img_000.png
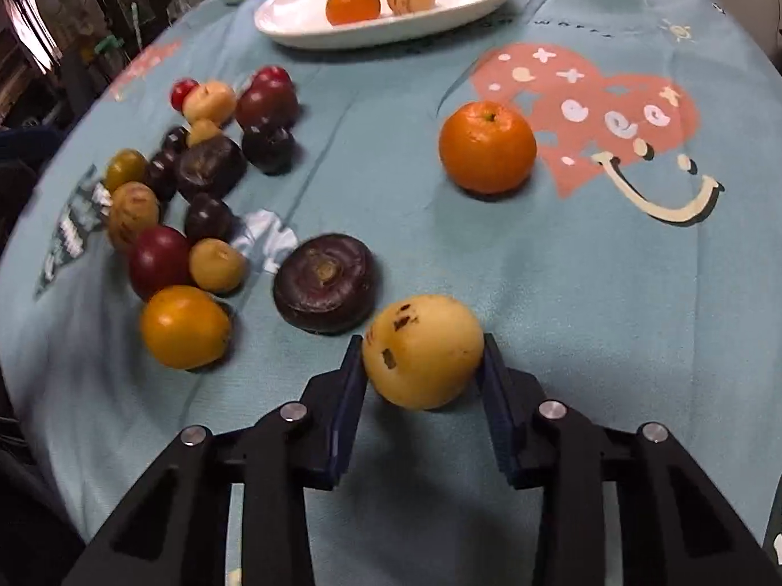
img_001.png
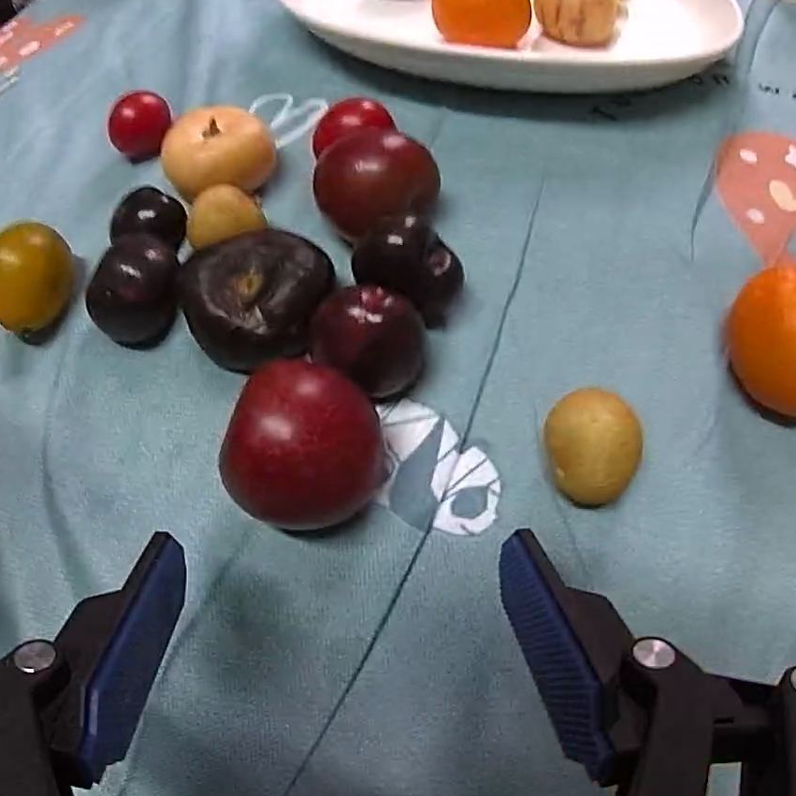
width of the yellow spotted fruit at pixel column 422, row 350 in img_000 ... 3.7 cm
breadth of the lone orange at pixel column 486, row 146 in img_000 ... 4.4 cm
